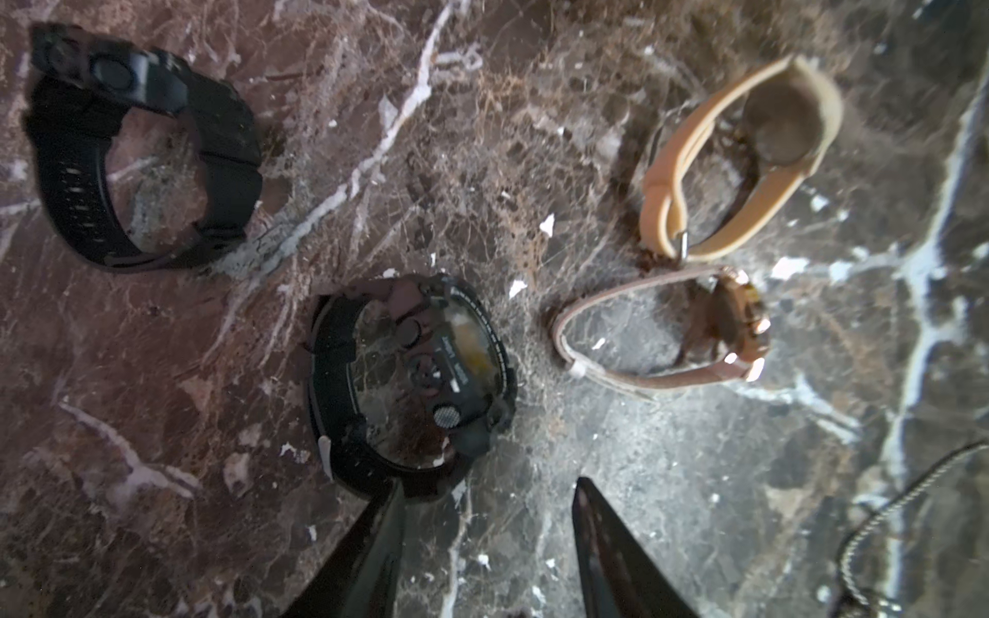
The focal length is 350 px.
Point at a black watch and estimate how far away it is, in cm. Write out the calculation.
Position in the image: (101, 78)
Edges: (135, 271), (150, 51)
Size in the image = √((150 - 135)² + (271 - 51)²) = 221 px
Actual size ≈ 7.2 cm
Depth = focal length · actual size / size in the image = 350 · 7.2 / 221 = 11.4 cm
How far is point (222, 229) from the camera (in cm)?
13.4
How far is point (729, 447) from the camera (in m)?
0.140
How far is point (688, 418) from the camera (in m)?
0.141
